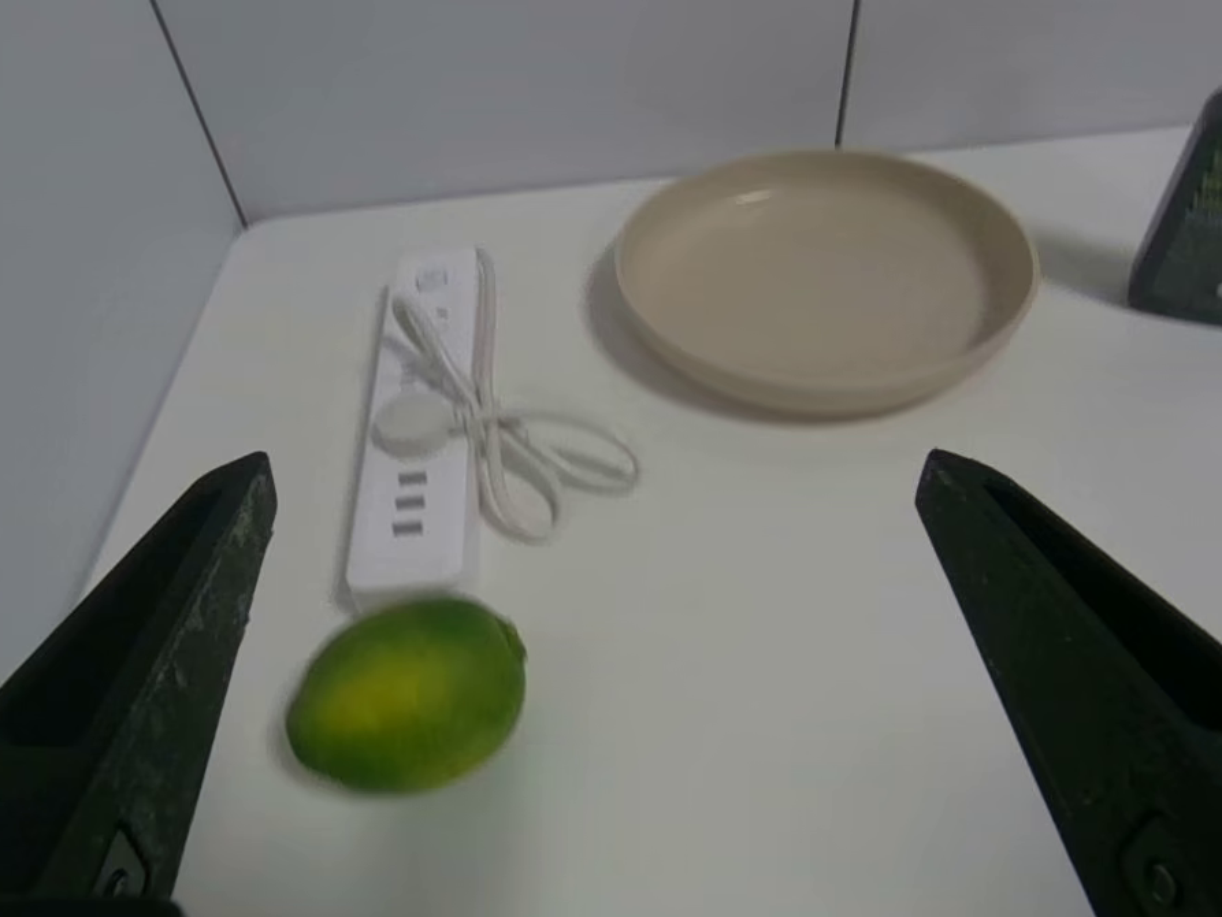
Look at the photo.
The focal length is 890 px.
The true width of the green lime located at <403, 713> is 8.1 cm.
